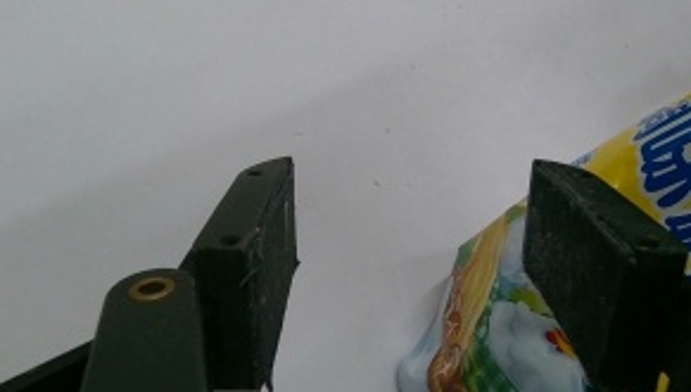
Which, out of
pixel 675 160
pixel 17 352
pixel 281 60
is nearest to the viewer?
pixel 675 160

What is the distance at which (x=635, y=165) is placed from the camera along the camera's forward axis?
136 millimetres

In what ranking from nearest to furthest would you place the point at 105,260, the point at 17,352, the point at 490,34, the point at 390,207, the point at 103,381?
the point at 103,381 → the point at 17,352 → the point at 105,260 → the point at 390,207 → the point at 490,34

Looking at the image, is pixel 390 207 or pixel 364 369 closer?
pixel 364 369

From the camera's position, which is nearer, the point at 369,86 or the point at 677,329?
the point at 677,329

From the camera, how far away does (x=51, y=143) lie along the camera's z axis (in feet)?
0.691

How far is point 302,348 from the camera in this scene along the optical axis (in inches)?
7.81

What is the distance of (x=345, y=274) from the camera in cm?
22.1

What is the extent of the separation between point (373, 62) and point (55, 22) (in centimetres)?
16.0

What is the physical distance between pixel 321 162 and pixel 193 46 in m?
0.089

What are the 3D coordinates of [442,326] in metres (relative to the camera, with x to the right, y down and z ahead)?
(0.036, 0.049, 0.191)

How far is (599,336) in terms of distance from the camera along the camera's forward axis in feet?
0.254

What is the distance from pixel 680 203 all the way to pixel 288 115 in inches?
6.92

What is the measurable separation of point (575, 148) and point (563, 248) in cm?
24.9

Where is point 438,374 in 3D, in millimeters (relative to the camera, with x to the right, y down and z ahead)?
(32, 61, 175)

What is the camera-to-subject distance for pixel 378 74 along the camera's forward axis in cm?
29.1

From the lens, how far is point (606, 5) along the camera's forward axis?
0.422m

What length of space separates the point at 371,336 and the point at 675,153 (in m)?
0.129

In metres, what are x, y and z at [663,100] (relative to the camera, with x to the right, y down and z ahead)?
(0.237, -0.071, 0.374)

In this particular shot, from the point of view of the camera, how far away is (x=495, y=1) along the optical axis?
14.61 inches

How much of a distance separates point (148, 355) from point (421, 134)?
232mm

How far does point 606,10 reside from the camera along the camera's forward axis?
41.7 centimetres

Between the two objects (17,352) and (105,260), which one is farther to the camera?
(105,260)
